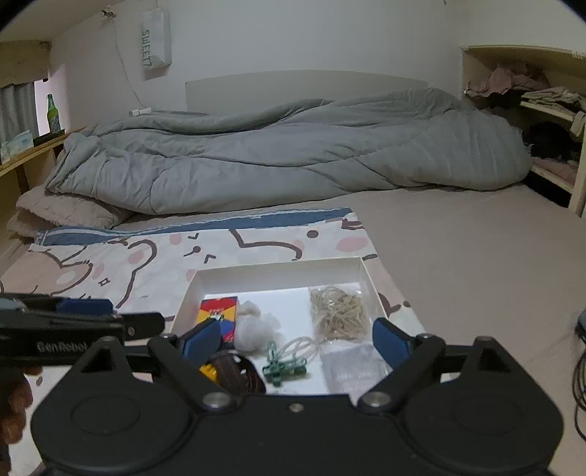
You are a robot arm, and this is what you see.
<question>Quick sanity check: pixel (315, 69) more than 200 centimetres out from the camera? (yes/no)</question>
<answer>No</answer>
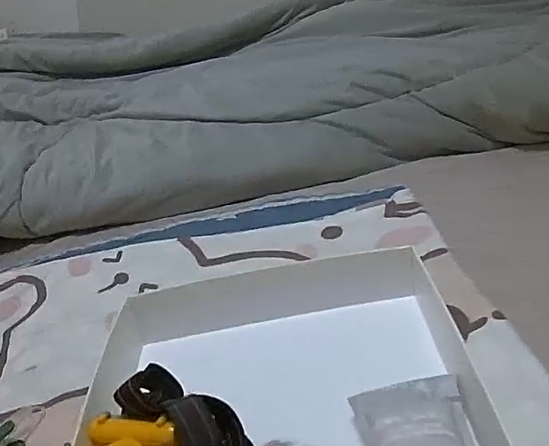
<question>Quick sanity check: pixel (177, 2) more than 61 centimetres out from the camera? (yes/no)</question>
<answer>Yes</answer>
